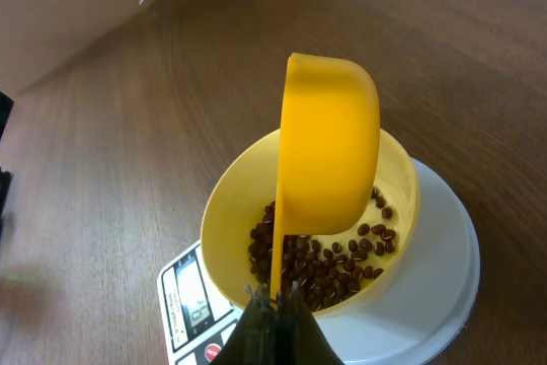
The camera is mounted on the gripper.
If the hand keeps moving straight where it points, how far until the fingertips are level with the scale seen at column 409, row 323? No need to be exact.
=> 5 cm
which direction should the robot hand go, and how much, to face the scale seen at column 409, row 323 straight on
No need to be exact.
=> Right by 6 cm, down by 6 cm
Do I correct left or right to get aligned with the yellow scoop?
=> Right
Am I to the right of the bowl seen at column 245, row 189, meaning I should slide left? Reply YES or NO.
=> YES
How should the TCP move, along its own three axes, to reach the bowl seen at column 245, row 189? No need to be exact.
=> Left by 2 cm, down by 2 cm, forward by 12 cm
